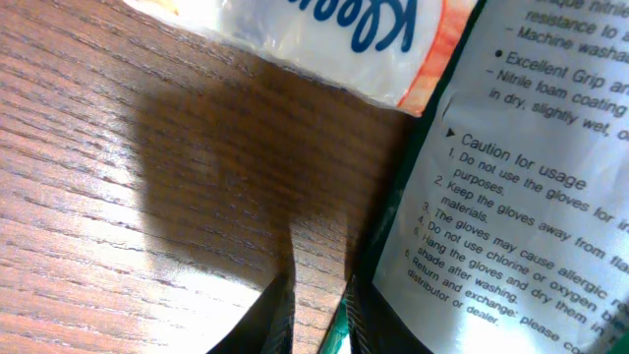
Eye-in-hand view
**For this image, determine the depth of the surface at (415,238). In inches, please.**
3.4in

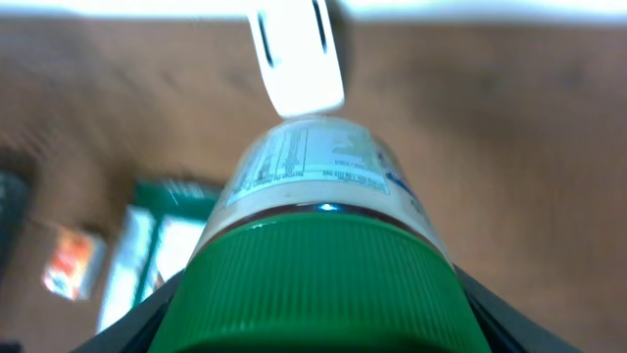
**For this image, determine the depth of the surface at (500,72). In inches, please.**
15.5in

